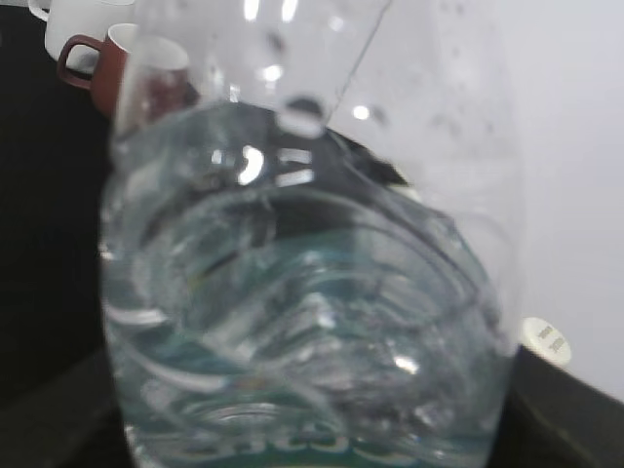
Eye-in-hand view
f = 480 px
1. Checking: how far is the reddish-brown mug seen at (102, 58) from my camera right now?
Roughly 43.2 centimeters.
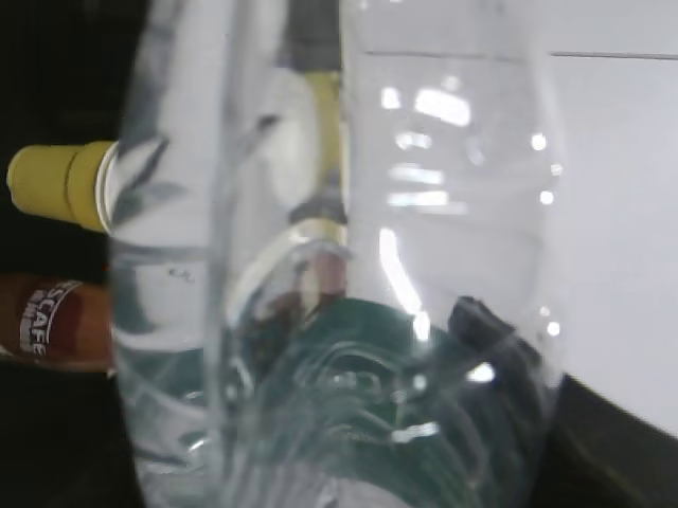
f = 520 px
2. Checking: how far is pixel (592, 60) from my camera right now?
Roughly 40.3 centimeters.
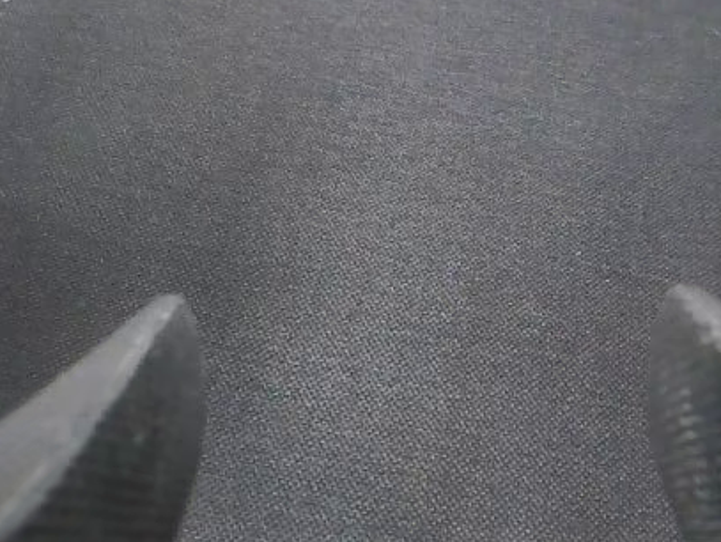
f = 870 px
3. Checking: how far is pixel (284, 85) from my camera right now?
Roughly 35.2 centimeters.
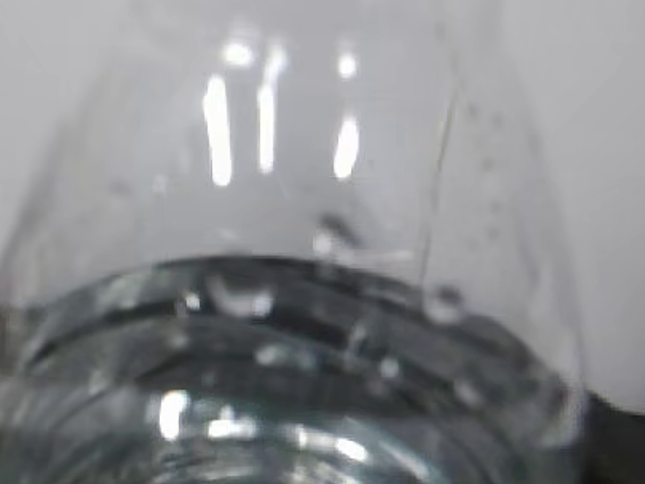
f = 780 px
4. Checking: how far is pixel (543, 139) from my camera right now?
Roughly 23.3 centimeters.
